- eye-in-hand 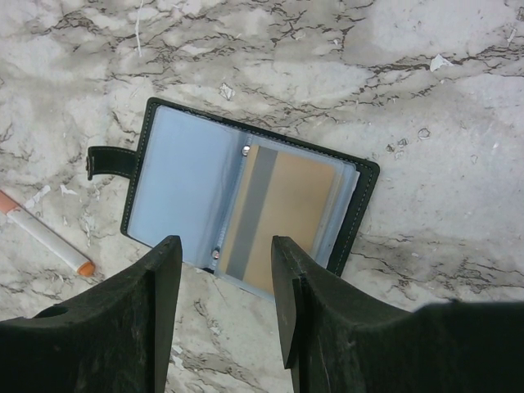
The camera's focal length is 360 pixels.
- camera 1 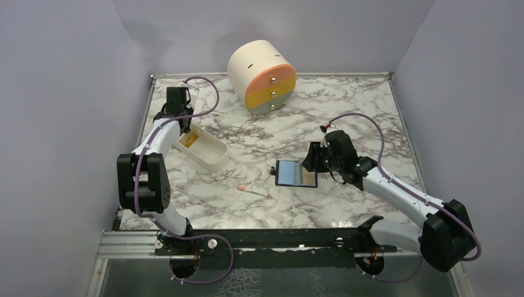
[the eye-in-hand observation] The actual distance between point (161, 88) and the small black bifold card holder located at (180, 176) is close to 6.5 centimeters.
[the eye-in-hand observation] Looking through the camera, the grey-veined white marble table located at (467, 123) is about 19.3 centimeters away.
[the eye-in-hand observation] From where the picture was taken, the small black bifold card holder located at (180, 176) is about 23.4 centimeters away.
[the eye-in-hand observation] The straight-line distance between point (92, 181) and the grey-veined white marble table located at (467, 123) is 25.5 centimeters.
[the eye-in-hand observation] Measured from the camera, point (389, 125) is 20.5 centimeters away.
